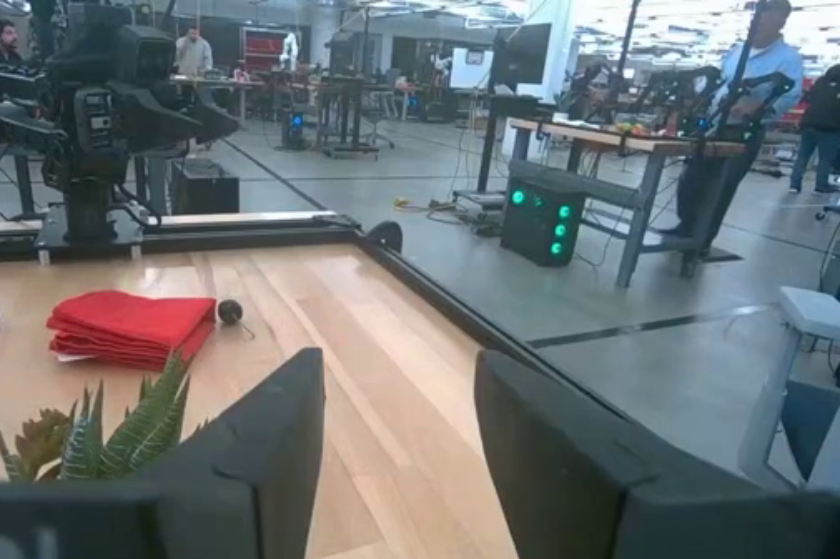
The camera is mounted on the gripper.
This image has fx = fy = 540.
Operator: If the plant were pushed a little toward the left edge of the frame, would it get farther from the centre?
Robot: yes
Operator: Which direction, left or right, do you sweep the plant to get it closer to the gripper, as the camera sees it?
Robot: right
